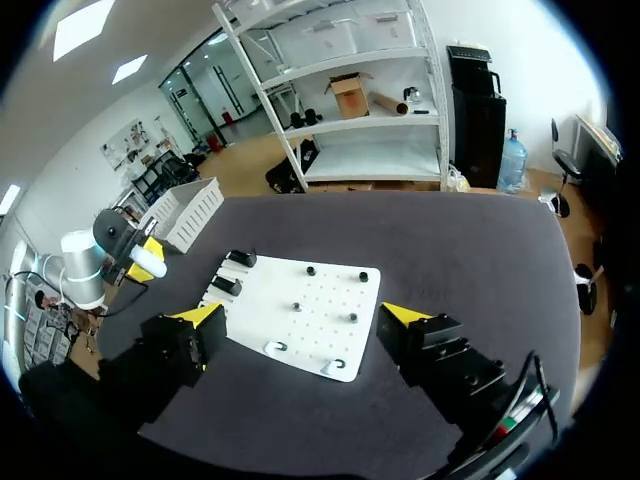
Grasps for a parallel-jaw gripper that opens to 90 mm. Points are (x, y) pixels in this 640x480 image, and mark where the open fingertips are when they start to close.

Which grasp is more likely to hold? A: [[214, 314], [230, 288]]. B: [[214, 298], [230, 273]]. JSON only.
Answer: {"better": "B", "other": "finger_hits_object"}

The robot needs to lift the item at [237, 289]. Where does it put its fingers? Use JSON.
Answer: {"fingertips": [[214, 288], [250, 293]]}

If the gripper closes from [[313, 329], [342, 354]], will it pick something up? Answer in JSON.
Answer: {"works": false, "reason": "finger_hits_object"}

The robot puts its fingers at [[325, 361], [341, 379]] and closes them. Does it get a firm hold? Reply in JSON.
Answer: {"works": true}

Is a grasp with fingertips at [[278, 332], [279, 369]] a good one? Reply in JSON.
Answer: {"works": true}

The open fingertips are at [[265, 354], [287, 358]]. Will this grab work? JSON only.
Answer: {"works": true}

